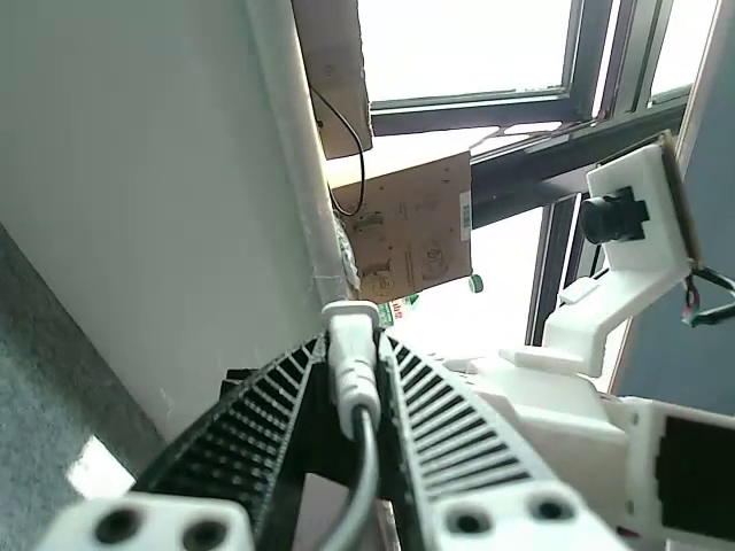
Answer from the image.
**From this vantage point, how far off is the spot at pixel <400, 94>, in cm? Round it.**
85 cm.

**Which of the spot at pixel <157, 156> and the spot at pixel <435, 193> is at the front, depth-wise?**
The spot at pixel <157, 156>.

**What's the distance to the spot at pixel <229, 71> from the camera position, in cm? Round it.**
39 cm.

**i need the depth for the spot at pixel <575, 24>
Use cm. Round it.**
86 cm.

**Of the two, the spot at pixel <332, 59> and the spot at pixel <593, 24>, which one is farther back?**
The spot at pixel <593, 24>.

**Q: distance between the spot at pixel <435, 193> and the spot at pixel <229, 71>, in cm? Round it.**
29 cm.

